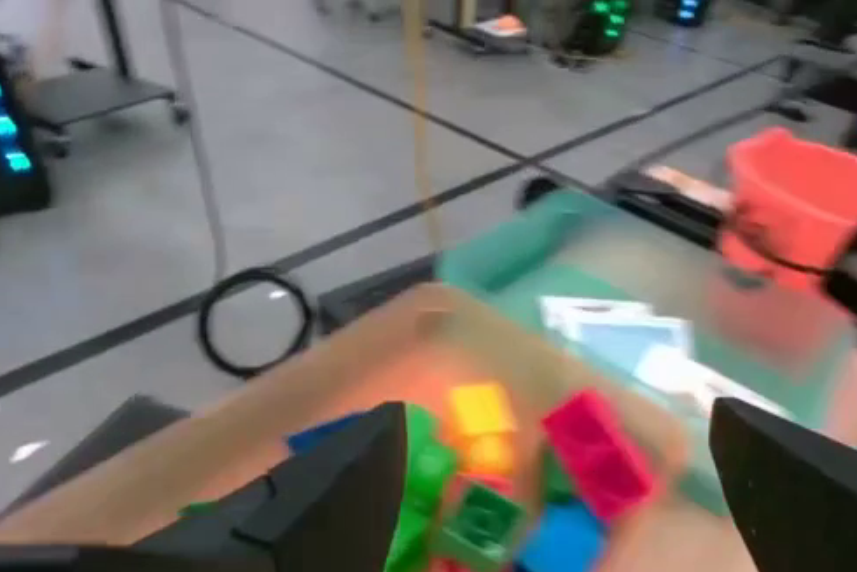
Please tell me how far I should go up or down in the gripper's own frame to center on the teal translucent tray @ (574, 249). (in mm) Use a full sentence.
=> The up/down move of the end effector in its own frame that lines it up with the teal translucent tray @ (574, 249) is 63 mm down.
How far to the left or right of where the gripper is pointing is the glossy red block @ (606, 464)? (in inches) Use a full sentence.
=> The lateral move that lines the hand up with the glossy red block @ (606, 464) is 1.6 in to the right.
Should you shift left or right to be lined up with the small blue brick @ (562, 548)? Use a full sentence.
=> Relative to my fingers, the small blue brick @ (562, 548) is on my right.
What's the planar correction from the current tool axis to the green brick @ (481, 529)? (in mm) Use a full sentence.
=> The alignment correction needed for the green brick @ (481, 529) in the gripper's own frame is 20 mm to the left and 125 mm down.
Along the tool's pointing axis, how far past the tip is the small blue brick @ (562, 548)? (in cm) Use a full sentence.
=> The fingertips would draw even with the small blue brick @ (562, 548) after a forward move of 11.8 cm.
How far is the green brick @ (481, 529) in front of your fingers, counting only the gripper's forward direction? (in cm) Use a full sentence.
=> The remaining forward travel before the fingers are even with the green brick @ (481, 529) is 11.6 cm.
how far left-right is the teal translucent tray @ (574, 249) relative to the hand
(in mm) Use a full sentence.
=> To be in line with the teal translucent tray @ (574, 249), the fingertips should slide 54 mm to the right.
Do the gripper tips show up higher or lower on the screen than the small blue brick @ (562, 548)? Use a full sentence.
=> In the frame, the gripper tips appear higher than the small blue brick @ (562, 548).
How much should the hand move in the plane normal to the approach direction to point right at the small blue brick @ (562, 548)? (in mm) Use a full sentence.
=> In the gripper's own frame, pointing the fingers straight at the small blue brick @ (562, 548) calls for a shift of 17 mm to the right and 138 mm down.
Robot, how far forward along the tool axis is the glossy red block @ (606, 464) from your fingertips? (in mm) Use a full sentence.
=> Along the gripper's pointing direction, the glossy red block @ (606, 464) lies ahead of the fingertips by 148 mm.
